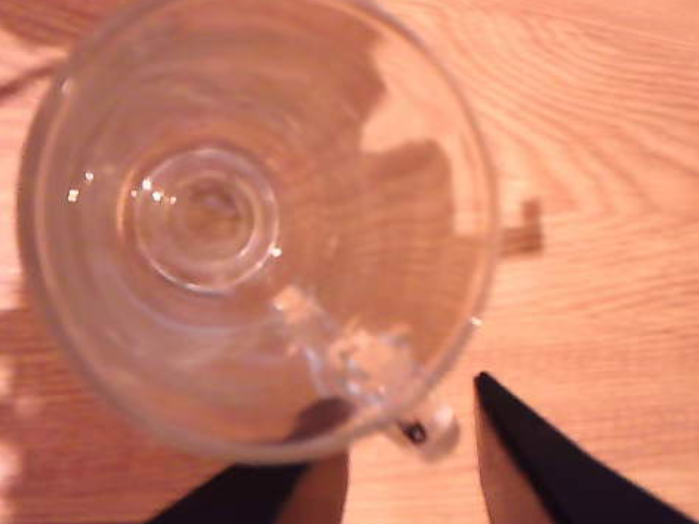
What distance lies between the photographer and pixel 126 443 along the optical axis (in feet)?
0.635

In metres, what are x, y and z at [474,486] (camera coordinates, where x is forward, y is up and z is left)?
(0.227, -0.077, -0.043)

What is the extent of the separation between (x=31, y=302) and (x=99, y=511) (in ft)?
0.199

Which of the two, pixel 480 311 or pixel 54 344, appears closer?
pixel 54 344

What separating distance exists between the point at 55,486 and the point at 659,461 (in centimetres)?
20.8

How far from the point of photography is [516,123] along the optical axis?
0.228m

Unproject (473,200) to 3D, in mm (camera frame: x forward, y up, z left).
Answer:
(224, 21, -42)

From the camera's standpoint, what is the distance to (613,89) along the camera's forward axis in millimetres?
240

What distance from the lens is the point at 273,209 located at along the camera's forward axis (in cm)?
20.2

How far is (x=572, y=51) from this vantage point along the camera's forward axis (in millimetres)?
234

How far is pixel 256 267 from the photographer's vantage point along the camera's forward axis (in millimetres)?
200

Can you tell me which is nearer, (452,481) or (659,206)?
(452,481)

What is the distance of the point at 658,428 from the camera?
25.0cm

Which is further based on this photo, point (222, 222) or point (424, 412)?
point (424, 412)

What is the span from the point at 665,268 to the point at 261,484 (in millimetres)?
207

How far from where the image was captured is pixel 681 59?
9.78 inches

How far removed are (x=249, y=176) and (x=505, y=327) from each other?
0.101 metres

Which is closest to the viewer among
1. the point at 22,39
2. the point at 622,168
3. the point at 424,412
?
the point at 22,39

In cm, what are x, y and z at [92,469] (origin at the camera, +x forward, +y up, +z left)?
(19.1, -5.7, 7.0)

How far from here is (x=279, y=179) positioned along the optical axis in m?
0.203

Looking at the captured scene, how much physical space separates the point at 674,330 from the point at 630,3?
124 millimetres

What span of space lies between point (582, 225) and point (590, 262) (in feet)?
0.046

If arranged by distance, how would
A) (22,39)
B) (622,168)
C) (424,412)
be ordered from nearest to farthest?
1. (22,39)
2. (424,412)
3. (622,168)
